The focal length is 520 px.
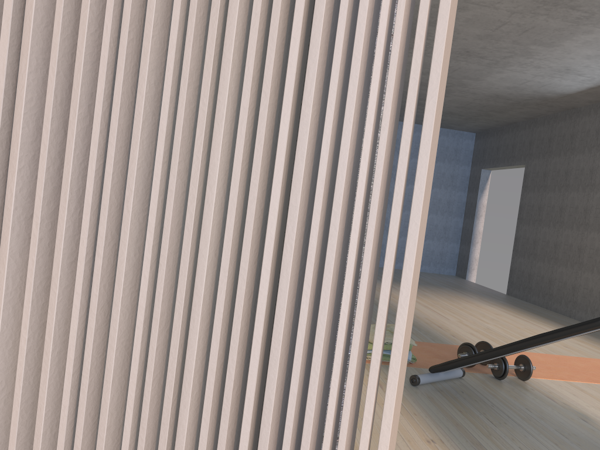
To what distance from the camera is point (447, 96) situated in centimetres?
734

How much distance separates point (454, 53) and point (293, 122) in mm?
5220

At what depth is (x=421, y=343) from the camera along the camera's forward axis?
4.24m

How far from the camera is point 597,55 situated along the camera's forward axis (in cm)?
494

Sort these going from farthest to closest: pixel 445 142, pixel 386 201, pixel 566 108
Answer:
pixel 445 142 → pixel 566 108 → pixel 386 201

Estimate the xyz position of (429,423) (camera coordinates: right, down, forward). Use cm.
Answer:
(65, 100, 261)

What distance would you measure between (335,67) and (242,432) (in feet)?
1.74

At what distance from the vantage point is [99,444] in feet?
2.35

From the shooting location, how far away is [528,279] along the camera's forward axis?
7653 mm

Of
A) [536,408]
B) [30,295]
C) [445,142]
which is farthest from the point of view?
[445,142]

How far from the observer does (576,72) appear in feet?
18.1

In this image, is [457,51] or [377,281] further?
[377,281]

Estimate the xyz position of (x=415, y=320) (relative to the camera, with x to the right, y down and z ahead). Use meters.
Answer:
(1.16, 0.95, 5.19)

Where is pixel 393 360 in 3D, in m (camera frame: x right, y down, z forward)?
(0.14, 0.20, 0.76)

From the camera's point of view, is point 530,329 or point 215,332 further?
point 530,329

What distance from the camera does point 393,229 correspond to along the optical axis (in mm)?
750

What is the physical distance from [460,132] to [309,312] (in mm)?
9840

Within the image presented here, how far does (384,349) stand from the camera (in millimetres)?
3542

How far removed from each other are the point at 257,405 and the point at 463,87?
6.67m

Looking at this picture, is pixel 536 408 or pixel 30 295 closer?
pixel 30 295

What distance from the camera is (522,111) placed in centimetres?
765

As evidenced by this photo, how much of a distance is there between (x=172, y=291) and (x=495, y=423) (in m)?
2.52

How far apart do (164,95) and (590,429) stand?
9.94 feet
